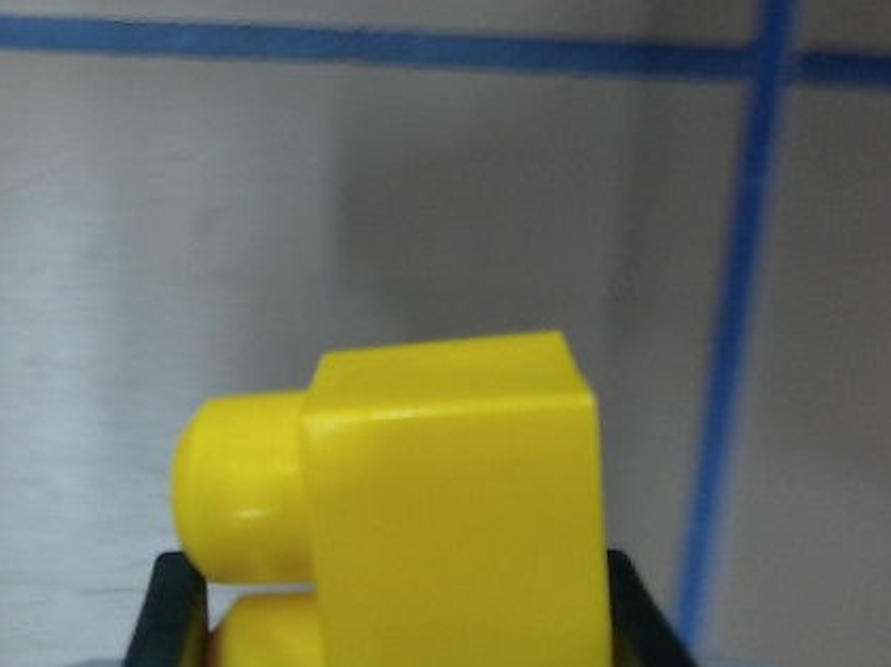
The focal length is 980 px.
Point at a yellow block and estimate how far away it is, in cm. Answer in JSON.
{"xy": [424, 549], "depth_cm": 12.5}
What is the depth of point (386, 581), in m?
0.127
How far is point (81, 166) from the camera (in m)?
0.289
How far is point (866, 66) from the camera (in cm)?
27.7
